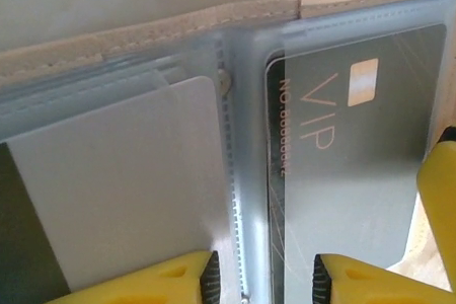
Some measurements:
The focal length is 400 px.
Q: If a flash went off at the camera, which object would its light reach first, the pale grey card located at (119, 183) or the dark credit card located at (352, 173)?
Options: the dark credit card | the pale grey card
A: the pale grey card
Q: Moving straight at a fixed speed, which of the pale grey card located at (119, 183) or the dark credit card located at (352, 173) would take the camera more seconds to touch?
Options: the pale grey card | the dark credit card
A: the dark credit card
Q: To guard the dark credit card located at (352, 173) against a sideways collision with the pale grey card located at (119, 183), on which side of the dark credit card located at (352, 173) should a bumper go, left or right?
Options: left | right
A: left
